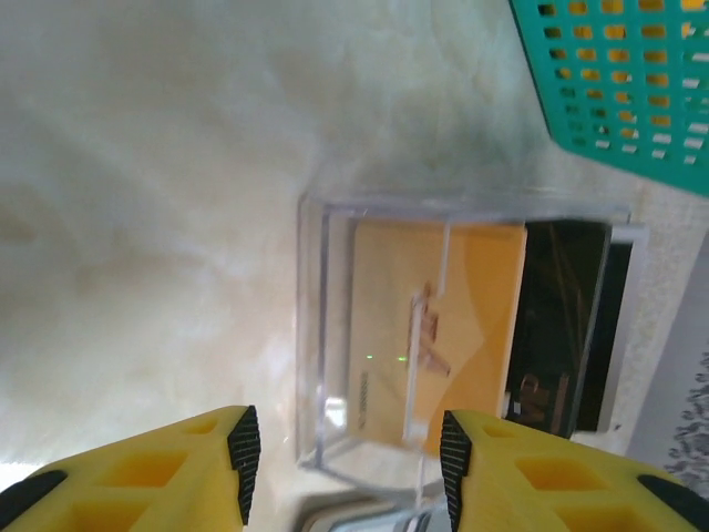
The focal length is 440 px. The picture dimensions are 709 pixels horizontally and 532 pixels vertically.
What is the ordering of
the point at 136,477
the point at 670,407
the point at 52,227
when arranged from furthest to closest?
the point at 670,407
the point at 52,227
the point at 136,477

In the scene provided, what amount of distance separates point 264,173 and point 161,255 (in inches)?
1.52

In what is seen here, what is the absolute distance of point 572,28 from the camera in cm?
17.7

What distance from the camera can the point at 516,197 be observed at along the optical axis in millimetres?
238

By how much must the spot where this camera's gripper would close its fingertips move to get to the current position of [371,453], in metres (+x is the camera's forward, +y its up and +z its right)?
(0.107, -0.051, 0.010)

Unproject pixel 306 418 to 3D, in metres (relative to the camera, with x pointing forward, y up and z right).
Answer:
(0.167, -0.057, -0.016)

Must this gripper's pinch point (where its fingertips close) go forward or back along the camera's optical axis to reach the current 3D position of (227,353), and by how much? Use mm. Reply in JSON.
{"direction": "forward", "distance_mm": 44}

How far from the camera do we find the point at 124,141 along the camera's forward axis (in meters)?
0.105

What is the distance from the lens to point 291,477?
169 mm

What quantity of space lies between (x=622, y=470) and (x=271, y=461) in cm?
12.5

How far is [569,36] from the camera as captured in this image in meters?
0.181

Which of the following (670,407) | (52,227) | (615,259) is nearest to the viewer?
(52,227)

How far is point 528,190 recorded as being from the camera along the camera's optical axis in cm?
24.5

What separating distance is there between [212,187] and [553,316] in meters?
0.122

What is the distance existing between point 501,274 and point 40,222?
4.95 inches

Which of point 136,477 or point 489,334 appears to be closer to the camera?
point 136,477

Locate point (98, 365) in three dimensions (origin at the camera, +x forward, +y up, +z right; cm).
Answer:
(11.2, -2.5, -6.5)

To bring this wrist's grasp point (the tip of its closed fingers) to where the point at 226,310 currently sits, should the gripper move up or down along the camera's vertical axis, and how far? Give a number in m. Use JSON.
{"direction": "up", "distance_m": 0.022}

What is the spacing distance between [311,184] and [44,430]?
0.329 feet

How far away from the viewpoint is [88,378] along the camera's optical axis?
0.111 metres

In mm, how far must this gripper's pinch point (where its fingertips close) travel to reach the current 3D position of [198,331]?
59

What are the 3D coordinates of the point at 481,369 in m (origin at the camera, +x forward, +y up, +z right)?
(0.147, -0.034, 0.045)

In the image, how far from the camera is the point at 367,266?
0.508 ft

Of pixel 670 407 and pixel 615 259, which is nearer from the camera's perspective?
pixel 615 259

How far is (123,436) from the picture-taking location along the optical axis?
121 millimetres

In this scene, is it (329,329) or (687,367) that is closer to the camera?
(329,329)

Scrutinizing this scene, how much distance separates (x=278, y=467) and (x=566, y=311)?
0.392ft
